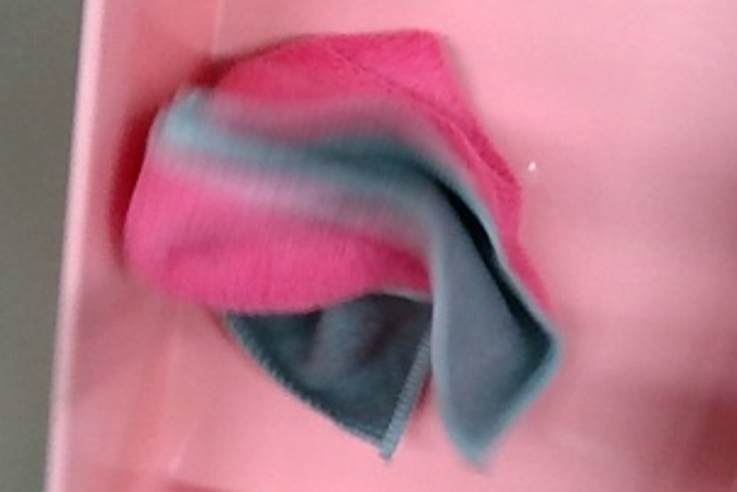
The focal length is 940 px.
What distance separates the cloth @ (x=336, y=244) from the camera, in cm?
28.1 cm
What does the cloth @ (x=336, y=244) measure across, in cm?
15.1 cm
